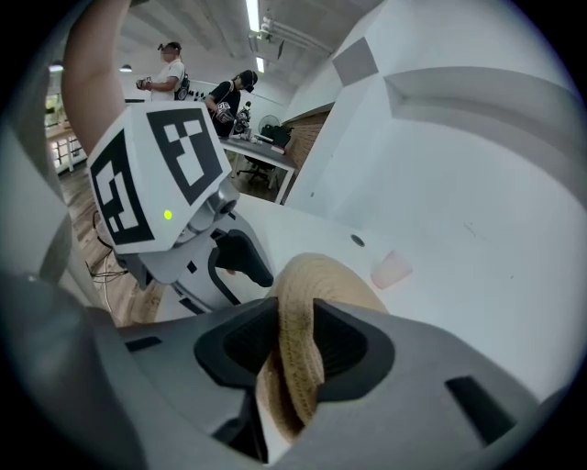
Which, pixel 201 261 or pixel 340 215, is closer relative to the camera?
pixel 201 261

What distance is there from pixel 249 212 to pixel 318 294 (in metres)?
0.294

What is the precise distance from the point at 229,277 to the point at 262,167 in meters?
2.577

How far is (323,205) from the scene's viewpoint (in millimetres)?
790

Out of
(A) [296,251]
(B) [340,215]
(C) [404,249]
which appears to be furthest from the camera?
(B) [340,215]

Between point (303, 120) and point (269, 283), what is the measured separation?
297.7cm

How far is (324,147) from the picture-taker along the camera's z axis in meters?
0.746

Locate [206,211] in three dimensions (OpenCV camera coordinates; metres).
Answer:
(-0.060, -0.013, 0.086)

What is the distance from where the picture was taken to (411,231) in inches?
15.47

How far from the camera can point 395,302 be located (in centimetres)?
31.4

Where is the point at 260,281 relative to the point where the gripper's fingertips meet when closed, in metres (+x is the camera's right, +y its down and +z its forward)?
(-0.037, 0.016, 0.070)

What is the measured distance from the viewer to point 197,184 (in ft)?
0.210

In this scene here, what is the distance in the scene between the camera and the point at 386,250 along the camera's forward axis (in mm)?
470

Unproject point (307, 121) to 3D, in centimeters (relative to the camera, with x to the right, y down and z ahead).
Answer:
(22.8, -181.0, 194.8)

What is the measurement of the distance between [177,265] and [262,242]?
223 millimetres

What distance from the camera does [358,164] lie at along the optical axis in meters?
0.655

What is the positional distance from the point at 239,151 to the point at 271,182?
1.452m

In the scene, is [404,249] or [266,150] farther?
[266,150]

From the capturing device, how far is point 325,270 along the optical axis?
0.139 metres

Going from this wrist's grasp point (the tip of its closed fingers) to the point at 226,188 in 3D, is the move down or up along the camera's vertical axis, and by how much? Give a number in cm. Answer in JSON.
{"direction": "up", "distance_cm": 8.3}

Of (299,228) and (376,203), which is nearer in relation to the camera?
(299,228)

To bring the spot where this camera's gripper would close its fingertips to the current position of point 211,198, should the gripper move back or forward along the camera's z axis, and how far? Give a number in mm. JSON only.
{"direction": "back", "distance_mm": 21}

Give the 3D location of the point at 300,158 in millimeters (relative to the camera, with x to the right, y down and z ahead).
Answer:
(90, -1023, 1831)

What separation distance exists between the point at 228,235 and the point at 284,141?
262.8cm

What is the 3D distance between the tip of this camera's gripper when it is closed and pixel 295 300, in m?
0.010

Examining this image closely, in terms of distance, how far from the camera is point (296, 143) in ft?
7.180

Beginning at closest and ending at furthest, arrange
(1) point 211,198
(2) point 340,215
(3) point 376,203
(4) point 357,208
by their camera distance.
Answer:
1. (1) point 211,198
2. (3) point 376,203
3. (4) point 357,208
4. (2) point 340,215
